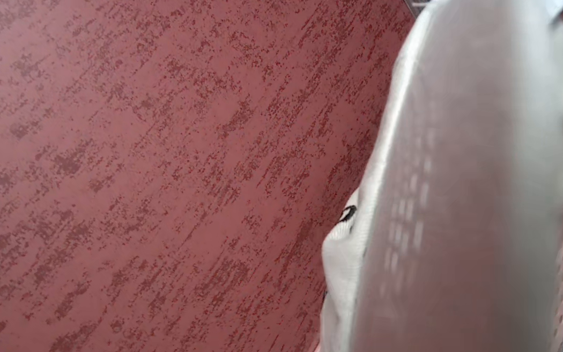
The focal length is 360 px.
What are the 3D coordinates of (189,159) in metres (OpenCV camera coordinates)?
(-0.123, -0.018, 0.554)

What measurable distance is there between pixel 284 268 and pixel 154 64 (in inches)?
13.09

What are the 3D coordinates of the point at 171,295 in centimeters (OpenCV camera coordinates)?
(-14.7, 15.8, 52.8)

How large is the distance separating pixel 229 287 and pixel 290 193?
0.569 ft

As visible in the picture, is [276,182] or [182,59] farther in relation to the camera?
[276,182]

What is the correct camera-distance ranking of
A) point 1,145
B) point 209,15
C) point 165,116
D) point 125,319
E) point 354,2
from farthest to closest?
point 354,2
point 209,15
point 165,116
point 125,319
point 1,145

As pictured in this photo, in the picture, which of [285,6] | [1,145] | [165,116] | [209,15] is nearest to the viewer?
[1,145]

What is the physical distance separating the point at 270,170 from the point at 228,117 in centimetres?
9.8

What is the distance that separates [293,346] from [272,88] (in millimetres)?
406

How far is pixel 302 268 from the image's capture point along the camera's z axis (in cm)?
62.4

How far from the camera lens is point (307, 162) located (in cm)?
64.2

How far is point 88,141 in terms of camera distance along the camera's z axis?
50.2 cm

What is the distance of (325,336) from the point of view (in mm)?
103

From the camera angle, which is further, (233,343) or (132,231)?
(233,343)

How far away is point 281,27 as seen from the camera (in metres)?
0.637

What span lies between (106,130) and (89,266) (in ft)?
0.522

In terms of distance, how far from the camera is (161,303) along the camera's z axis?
523 millimetres

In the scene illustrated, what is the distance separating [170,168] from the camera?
21.30 inches

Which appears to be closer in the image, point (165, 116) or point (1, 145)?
point (1, 145)

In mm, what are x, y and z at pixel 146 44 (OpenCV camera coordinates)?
(-167, -155, 542)

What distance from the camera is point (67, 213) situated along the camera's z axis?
48.6 centimetres

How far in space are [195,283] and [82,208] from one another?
0.164 metres

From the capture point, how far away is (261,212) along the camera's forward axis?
598 mm
